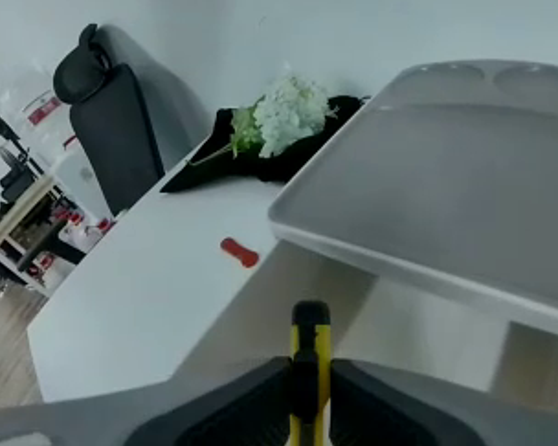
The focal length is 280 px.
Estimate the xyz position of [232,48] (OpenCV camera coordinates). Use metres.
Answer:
(-0.096, -0.331, 0.482)

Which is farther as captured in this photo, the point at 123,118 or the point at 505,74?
the point at 123,118

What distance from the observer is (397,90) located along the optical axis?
9.28 inches

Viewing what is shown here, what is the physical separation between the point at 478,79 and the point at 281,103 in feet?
0.74

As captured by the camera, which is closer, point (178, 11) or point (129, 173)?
point (178, 11)

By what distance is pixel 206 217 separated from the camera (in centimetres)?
40.4

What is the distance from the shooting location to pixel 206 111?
0.66 m

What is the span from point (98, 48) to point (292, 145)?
0.78m

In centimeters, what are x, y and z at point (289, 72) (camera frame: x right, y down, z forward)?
(1.3, -26.5, 45.4)

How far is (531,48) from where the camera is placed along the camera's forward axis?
21.6 cm

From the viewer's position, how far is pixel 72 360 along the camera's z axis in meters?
0.33

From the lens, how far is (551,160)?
11.1cm

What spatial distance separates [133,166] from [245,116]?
63.1cm

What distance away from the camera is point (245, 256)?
0.31 m

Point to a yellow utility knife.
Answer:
(309,443)

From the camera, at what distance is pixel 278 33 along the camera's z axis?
1.345 feet

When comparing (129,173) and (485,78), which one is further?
(129,173)

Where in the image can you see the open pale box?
(540, 360)

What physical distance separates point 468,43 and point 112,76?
2.700ft
